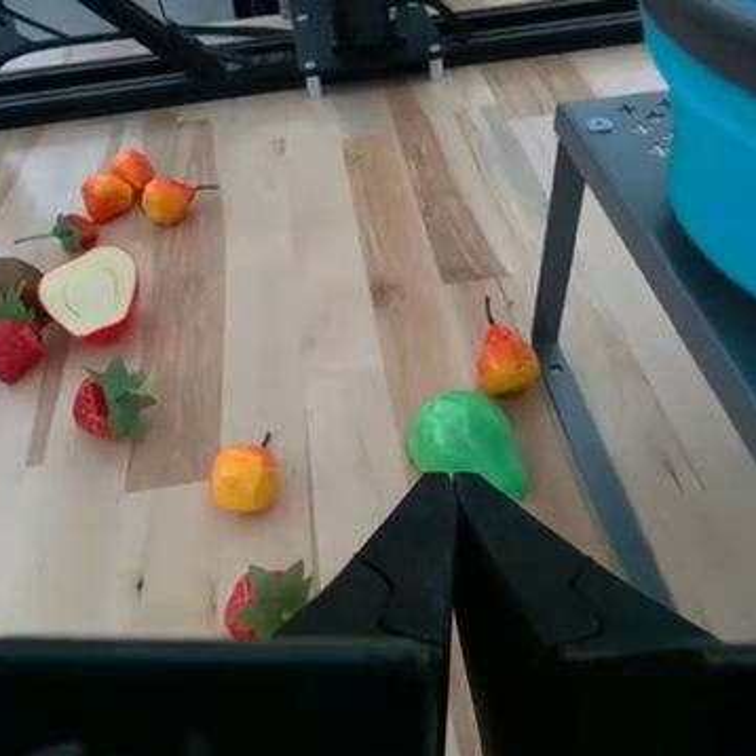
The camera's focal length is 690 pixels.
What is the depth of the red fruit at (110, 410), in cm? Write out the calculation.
Actual size ≈ 3.9 cm
Edges: (104, 438), (123, 362)
Apparent size = √((123 - 104)² + (438 - 362)²) = 78 px
Distance = focal length × actual size / apparent size = 690 × 3.9 / 78 = 34.5 cm
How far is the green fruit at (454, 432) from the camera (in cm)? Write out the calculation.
Actual size ≈ 5.0 cm
Edges: (414, 420), (517, 452)
Apparent size = √((517 - 414)² + (452 - 420)²) = 108 px
Distance = focal length × actual size / apparent size = 690 × 5.0 / 108 = 31.9 cm
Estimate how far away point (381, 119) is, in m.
0.557
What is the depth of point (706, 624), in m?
0.268
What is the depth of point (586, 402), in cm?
34.7
